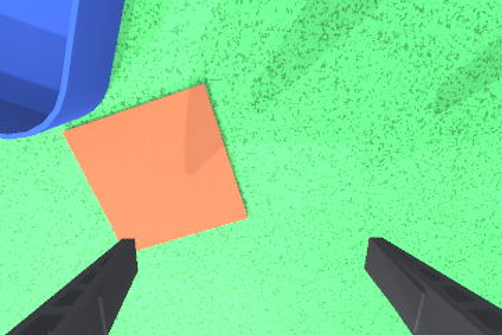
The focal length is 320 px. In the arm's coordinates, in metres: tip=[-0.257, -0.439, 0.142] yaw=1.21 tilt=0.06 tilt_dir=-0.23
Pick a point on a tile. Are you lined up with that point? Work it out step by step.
Tile: pixel (160, 168)
Where the gripper would land: (241, 185)
Error right in the picture: about -0.045 m
Error up in the picture: about 0.012 m
Picture right, in the arm's axes = (cos(yaw), sin(yaw)) = (cos(1.21), sin(1.21)) = (0.353, 0.936)
Picture up, in the arm's axes = (-sin(yaw), cos(yaw)) = (-0.936, 0.353)
Move = error right * picture right + error up * picture up = -0.045 * (0.353, 0.936) + 0.012 * (-0.936, 0.353) = (-0.027, -0.038) m
Goal = tip + move = (-0.257, -0.439) + (-0.027, -0.038) = (-0.284, -0.477) m
Distance to move = sqrt((-0.027)^2 + (-0.038)^2) = 0.047 m
Lined up (within 0.02 m)? 0.047 >= 0.02, so no
